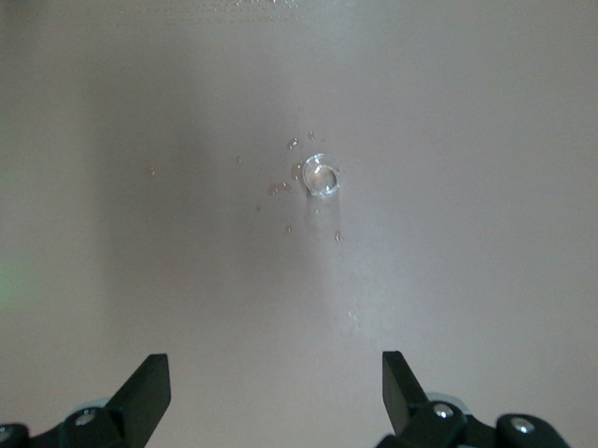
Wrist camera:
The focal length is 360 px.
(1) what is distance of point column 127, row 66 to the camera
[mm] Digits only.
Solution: 544
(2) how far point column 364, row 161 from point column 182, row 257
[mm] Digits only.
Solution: 297
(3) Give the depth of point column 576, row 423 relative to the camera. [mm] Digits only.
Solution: 482
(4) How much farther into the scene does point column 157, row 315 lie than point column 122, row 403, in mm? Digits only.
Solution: 413
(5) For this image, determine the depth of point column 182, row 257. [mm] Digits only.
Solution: 527
